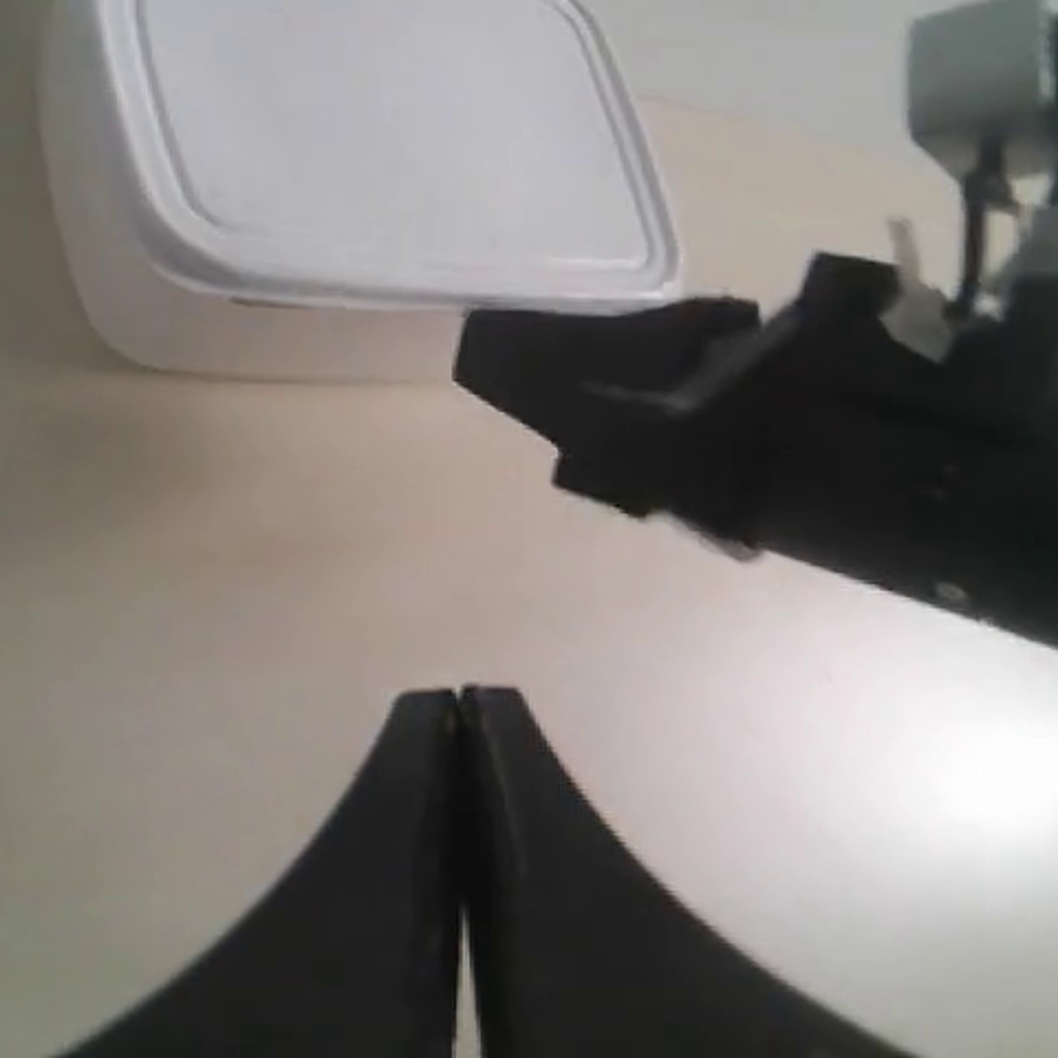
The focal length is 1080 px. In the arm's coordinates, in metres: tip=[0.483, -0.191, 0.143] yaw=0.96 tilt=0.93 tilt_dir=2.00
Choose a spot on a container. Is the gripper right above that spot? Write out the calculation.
Container: pixel (386, 133)
Spot straight below the gripper: (42, 861)
Offset right in the image ~ 0.052 m
Offset up in the image ~ 0.193 m
Image right, in the arm's axes = (cos(yaw), sin(yaw)) = (cos(0.96), sin(0.96)) = (0.574, 0.819)
Image up, in the arm's axes = (-sin(yaw), cos(yaw)) = (-0.819, 0.574)
Move = offset right * image right + offset up * image up = 0.052 * (0.574, 0.819) + 0.193 * (-0.819, 0.574) = (-0.128, 0.153) m
Target = tip + move = (0.483, -0.191) + (-0.128, 0.153) = (0.355, -0.038) m
Length of the move = sqrt((-0.128)**2 + 0.153**2) = 0.199 m
Lined up (within 0.02 m)? 0.199 >= 0.02, so no
